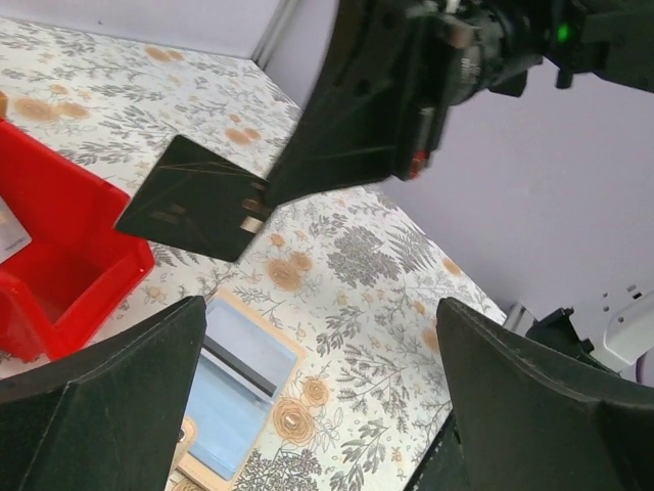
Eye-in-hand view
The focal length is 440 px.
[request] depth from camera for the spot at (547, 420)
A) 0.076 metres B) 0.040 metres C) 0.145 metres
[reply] A
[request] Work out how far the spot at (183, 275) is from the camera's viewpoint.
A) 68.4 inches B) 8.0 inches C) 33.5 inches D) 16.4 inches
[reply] D
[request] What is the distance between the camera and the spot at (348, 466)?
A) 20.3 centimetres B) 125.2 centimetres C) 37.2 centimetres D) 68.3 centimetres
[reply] C
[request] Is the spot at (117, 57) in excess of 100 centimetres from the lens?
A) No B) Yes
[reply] A
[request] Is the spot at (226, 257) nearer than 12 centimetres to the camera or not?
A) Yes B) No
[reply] B
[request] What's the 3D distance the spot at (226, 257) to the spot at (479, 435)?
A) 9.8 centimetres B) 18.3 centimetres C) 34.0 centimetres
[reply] B
